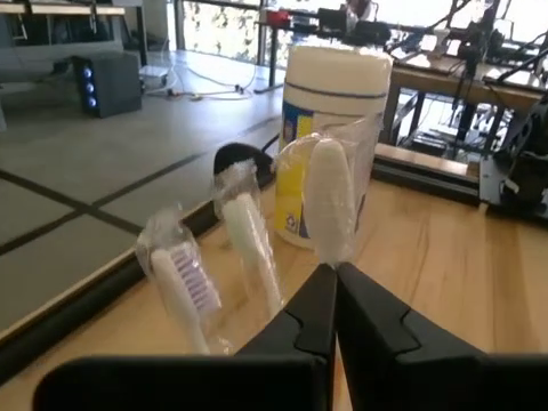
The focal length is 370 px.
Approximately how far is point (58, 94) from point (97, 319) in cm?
432.3

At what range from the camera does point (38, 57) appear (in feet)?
10.61

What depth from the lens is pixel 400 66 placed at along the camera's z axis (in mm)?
1818

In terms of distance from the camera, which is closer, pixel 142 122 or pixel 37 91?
pixel 142 122

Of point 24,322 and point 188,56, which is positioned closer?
point 24,322

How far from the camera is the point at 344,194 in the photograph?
11.2 centimetres

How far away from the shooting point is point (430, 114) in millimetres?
3236

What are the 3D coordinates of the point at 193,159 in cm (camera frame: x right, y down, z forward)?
(-60.9, -35.4, 289.7)

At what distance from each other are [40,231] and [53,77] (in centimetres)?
240.6

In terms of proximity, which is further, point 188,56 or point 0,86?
point 188,56

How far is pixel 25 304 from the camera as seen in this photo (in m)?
1.54

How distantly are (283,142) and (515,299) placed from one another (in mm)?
301

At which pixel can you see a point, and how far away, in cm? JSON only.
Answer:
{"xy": [333, 280], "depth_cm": 9.0}

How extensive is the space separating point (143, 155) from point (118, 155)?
17.7 cm

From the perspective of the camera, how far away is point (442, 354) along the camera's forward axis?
5.6 cm

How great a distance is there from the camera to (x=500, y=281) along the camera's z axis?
15.70 inches

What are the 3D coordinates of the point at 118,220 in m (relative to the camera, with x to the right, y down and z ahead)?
(-0.854, 0.086, 2.109)

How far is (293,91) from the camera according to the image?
0.36 meters
